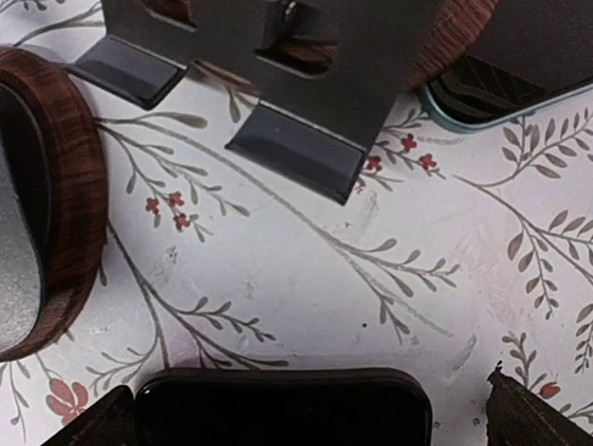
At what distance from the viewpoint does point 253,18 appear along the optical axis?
65 millimetres

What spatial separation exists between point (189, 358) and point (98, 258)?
0.034m

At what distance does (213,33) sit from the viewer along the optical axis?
0.071 meters

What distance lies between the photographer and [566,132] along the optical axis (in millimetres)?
94

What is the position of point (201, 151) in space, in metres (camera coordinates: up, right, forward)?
(0.017, -0.023, 0.097)

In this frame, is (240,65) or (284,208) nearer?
(240,65)

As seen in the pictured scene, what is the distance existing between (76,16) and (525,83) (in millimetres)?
124

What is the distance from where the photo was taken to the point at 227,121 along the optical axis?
9.7 cm

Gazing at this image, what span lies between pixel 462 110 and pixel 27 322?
10.6 cm

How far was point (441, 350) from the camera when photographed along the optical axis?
9.6cm

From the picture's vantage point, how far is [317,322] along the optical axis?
0.097 m

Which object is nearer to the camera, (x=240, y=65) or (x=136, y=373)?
(x=240, y=65)

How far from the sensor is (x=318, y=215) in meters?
0.096

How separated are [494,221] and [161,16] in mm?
90

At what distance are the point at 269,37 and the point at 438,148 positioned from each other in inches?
1.96

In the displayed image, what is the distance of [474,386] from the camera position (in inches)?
3.76

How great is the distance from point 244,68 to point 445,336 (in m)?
0.077

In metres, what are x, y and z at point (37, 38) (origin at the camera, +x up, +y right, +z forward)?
(0.054, -0.078, 0.099)

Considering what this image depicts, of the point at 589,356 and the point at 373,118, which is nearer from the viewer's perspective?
the point at 373,118

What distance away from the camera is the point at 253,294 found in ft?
0.319

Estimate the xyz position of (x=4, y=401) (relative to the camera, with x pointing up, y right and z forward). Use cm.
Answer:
(-5.8, -9.2, 10.1)
